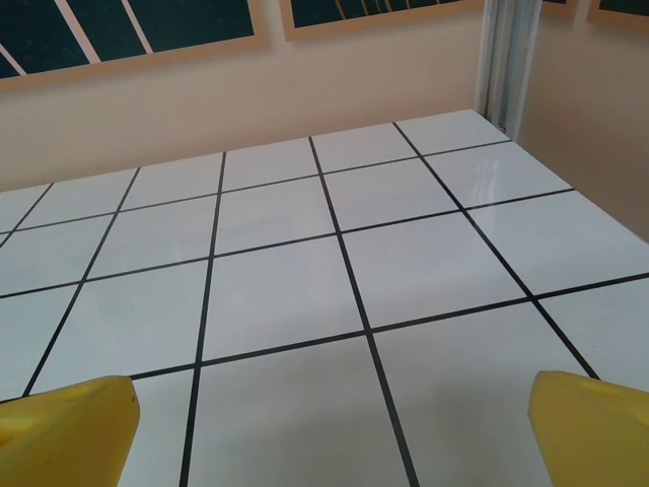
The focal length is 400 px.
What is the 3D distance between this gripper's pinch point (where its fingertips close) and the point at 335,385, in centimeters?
12.0

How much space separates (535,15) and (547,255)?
0.953ft

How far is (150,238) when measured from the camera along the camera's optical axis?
33.9cm

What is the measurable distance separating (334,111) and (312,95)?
31 millimetres

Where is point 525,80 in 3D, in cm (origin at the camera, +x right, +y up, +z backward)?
(22.6, 18.7, -44.4)

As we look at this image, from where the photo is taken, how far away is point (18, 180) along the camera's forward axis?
46.1 centimetres

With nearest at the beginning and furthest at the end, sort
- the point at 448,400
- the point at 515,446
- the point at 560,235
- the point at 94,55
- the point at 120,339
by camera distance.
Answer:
1. the point at 515,446
2. the point at 448,400
3. the point at 120,339
4. the point at 560,235
5. the point at 94,55

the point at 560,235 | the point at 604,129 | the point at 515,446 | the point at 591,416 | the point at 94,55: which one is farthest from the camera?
the point at 94,55

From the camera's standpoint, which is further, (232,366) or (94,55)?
(94,55)

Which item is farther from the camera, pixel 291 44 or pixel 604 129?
pixel 291 44

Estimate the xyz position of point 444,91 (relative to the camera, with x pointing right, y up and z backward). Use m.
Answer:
(0.145, 0.188, -0.481)

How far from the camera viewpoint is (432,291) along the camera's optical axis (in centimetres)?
25.1

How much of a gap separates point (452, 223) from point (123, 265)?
258 mm

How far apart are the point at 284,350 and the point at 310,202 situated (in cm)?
15.8

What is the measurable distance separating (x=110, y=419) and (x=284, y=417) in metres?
0.126

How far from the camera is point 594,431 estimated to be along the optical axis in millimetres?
72

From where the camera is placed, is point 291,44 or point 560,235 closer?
point 560,235

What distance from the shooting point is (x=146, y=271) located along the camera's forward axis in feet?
0.997

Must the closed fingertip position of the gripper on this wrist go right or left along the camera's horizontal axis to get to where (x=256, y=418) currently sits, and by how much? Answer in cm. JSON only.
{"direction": "left", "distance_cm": 3.6}

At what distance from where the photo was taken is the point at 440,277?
260 millimetres

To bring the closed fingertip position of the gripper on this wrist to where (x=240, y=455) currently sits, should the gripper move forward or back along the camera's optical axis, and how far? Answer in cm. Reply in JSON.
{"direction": "forward", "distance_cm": 9.2}

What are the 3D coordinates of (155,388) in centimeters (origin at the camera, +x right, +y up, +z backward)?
(-9.3, -7.7, -22.0)

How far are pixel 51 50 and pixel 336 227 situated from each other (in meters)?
0.340

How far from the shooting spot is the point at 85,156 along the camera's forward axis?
45.7 centimetres

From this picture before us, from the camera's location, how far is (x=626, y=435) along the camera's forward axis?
0.211ft

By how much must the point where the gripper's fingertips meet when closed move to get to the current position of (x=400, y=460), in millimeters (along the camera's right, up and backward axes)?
(31, -59, -81)

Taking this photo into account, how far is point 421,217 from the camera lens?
12.38 inches
